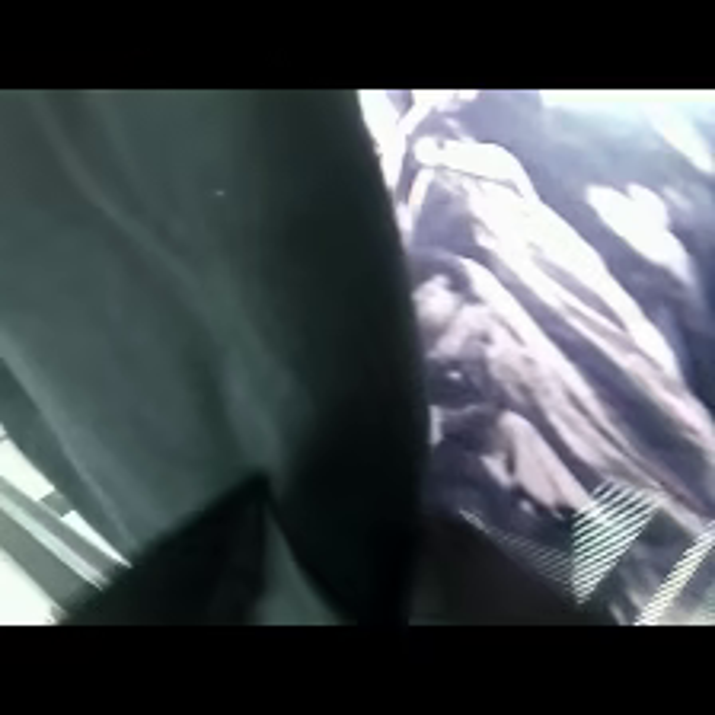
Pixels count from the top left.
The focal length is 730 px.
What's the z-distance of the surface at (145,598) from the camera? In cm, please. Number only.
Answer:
10.5
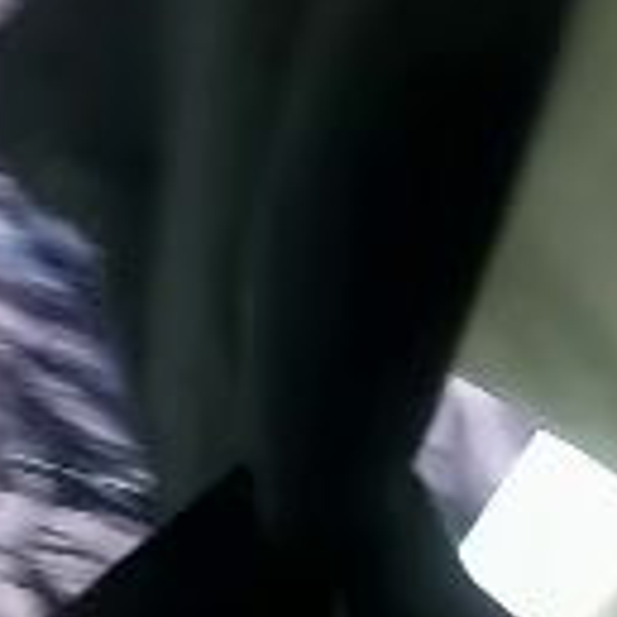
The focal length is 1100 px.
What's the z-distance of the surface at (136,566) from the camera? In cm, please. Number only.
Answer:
12.2
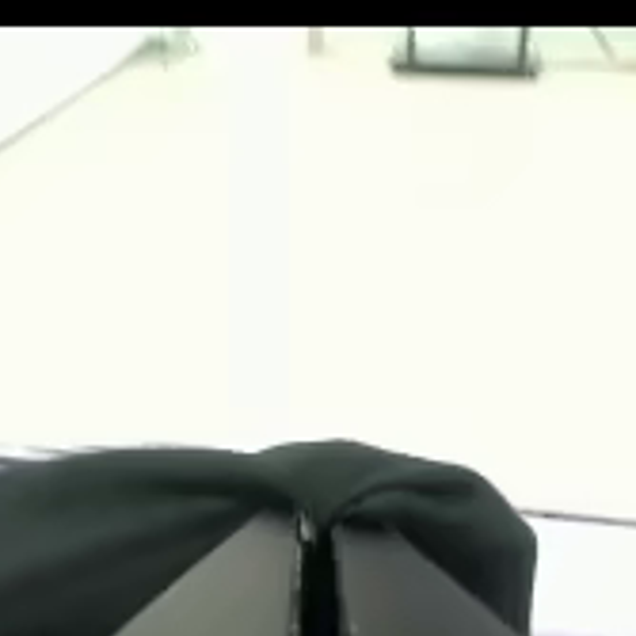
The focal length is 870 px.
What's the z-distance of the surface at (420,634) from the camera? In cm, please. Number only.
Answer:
10.3
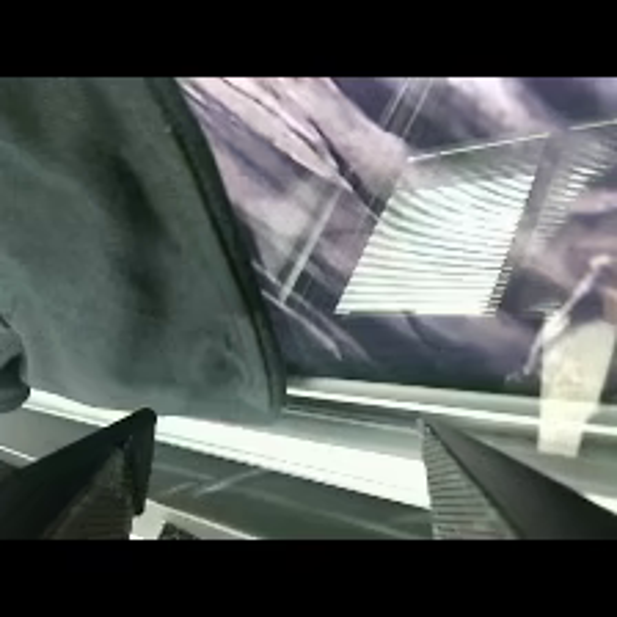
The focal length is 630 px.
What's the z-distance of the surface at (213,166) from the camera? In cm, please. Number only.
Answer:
15.4
